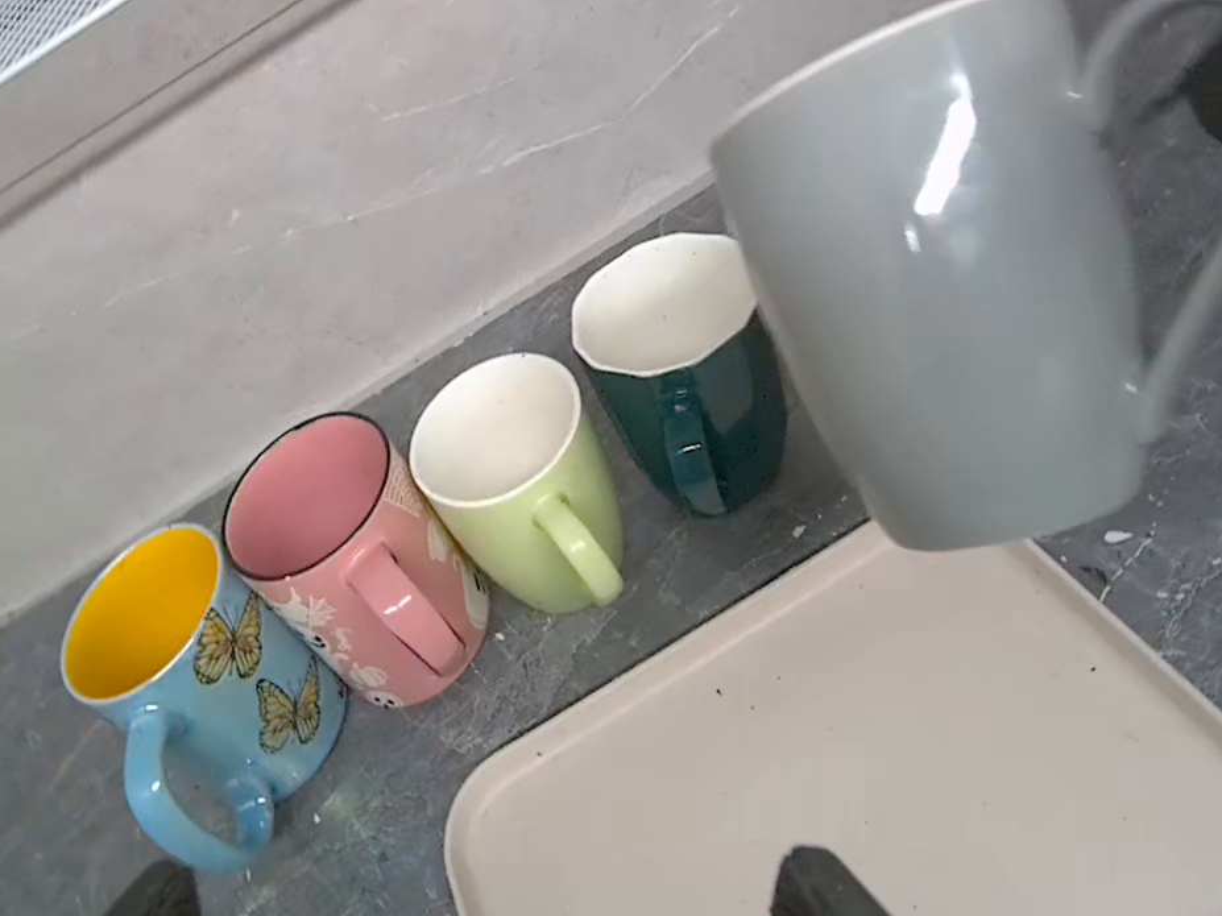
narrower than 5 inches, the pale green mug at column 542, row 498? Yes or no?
Yes
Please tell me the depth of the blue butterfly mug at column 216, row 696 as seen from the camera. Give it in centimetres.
About 38.2 centimetres.
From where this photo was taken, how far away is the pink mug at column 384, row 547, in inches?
Somewhere near 14.4 inches.
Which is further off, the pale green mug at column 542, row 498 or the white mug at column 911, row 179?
The more distant is the pale green mug.
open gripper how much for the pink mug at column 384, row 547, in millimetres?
Roughly 77 millimetres.
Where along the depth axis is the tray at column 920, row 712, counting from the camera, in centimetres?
Somewhere near 34.2 centimetres.
